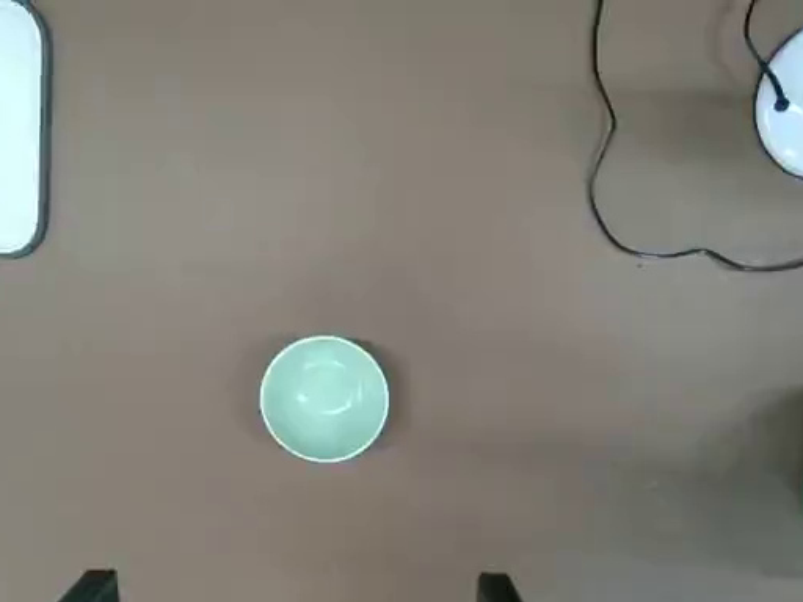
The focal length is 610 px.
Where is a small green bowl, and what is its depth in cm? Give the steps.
Position in the image: (325, 392)
Edges: (261, 398), (388, 398)
Size in pixels = 388 - 261 = 127 px
Real size ≈ 12.5 cm
Depth = focal length · real size / size in pixels = 610 · 12.5 / 127 = 60.0 cm
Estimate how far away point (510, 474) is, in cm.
62.4
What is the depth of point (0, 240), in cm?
61.3
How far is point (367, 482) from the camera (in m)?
0.636
